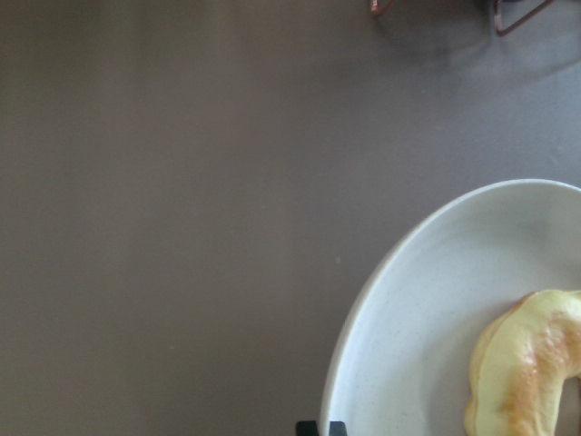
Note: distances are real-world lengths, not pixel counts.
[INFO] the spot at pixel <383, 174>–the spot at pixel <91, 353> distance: 17.3 centimeters
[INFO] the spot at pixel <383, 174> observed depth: 23.9 centimeters
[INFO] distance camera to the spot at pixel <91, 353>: 18.8 centimeters
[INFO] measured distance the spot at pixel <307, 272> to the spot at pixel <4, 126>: 15.5 centimeters
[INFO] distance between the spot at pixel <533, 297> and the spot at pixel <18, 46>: 26.1 centimeters
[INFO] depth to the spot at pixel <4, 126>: 18.7 centimeters
